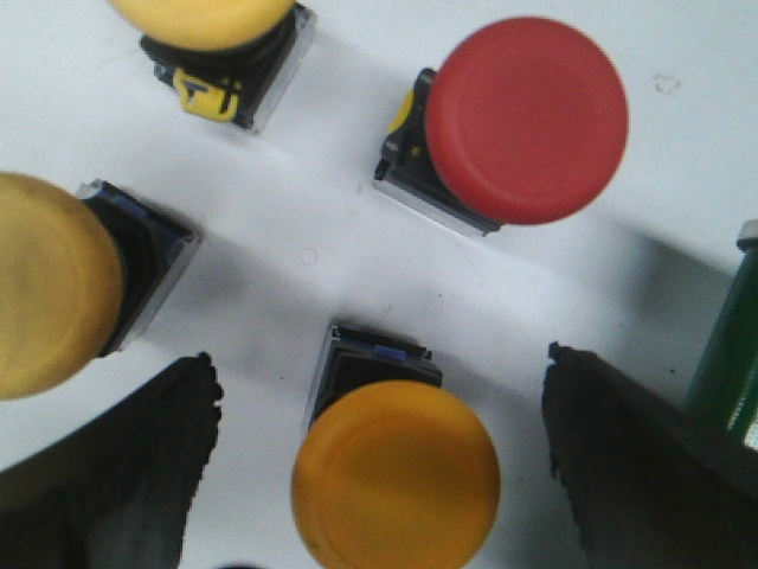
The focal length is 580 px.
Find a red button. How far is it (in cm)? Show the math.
Pixel: (527, 115)
Endpoints: (426, 120), (627, 120)
Size in pixels = 627 - 426 = 201 px
Physical size ≈ 3.8 cm
Depth = focal length × physical size / size in pixels = 580 × 3.8 / 201 = 11.0 cm
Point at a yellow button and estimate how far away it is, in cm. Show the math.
Pixel: (396, 477)
Endpoints: (293, 474), (499, 474)
Size in pixels = 499 - 293 = 206 px
Physical size ≈ 3.8 cm
Depth = focal length × physical size / size in pixels = 580 × 3.8 / 206 = 10.7 cm
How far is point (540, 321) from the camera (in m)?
0.189
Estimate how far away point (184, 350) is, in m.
0.175
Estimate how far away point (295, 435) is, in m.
0.180
